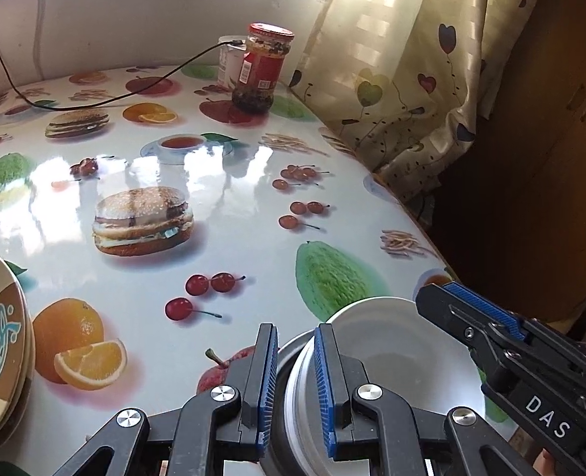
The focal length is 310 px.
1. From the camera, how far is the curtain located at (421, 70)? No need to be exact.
58 cm
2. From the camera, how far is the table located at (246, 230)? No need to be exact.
28 cm
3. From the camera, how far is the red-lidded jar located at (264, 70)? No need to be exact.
40 cm
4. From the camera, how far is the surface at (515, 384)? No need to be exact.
8 cm
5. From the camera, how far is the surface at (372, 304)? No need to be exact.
16 cm
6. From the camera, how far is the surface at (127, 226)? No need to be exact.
24 cm
